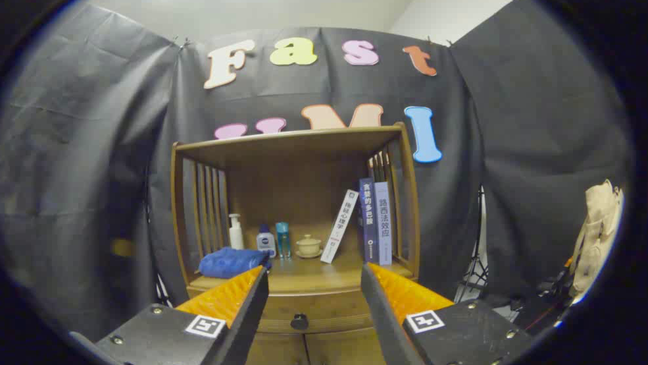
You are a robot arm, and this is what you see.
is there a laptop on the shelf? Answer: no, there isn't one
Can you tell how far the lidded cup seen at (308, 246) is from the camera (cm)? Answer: 65.1 centimeters
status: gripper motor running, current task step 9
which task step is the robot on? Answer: step 9
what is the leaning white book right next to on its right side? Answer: a dark blue book
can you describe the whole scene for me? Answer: a wooden cabinet with an open shelf stands in front of black fabric, with colourful letters stuck up above it. the shelf holds some bottles, a bunched blue cloth, a small lidded pot and a few books. two gripper jaws with orange parts and black-and-white markers reach in from the bottom.
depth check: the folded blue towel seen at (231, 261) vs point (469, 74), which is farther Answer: point (469, 74)
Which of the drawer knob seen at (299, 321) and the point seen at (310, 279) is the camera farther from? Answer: the point seen at (310, 279)
